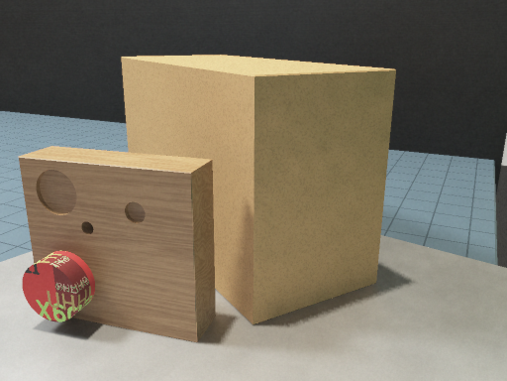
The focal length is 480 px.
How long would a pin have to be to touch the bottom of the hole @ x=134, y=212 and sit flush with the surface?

roughly 3 mm

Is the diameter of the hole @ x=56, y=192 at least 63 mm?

no

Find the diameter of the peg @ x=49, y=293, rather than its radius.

roughly 40 mm

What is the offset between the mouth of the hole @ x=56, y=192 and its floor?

roughly 3 mm

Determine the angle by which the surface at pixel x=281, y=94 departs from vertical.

roughly 0 degrees

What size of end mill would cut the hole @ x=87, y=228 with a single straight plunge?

roughly 8 mm

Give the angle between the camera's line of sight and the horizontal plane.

roughly 18 degrees

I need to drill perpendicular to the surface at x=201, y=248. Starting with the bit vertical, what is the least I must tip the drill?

roughly 90 degrees

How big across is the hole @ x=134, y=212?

roughly 13 mm

